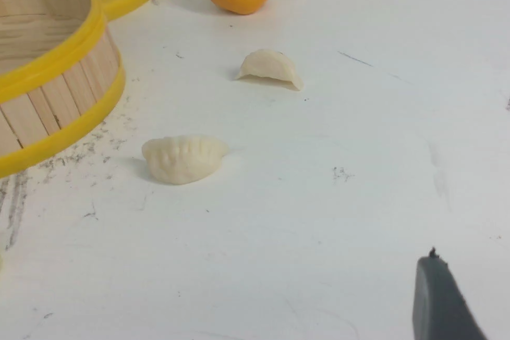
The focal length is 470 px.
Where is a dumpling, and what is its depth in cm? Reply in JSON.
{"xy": [184, 156], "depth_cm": 31.0}
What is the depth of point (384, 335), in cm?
23.2
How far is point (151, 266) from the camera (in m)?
0.27
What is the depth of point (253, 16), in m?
0.50
